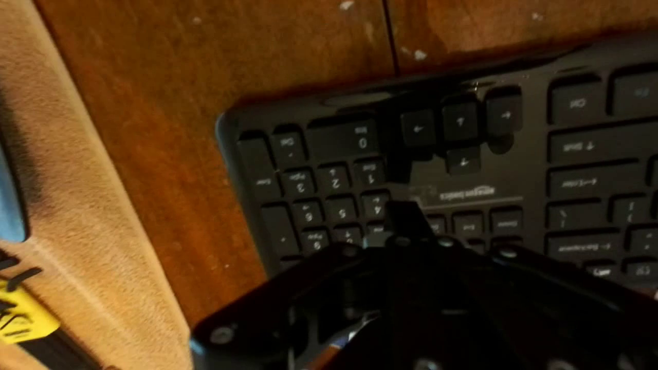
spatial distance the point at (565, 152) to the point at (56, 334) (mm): 400
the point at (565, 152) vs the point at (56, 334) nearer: point at (565, 152)
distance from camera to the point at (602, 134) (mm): 167
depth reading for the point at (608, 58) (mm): 158
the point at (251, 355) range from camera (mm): 86
